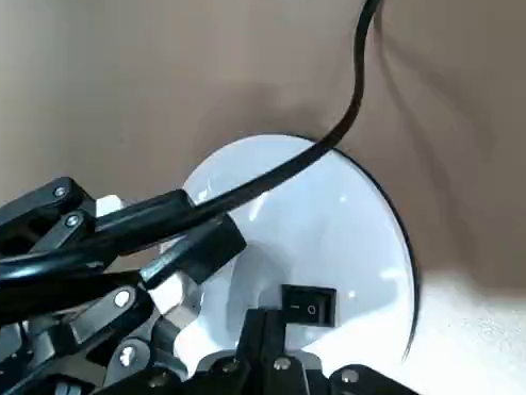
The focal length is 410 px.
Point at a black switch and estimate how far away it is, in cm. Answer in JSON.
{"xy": [306, 305], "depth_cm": 18.3}
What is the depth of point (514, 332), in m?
0.15
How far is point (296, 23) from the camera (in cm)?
20.3
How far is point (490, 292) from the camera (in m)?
0.15
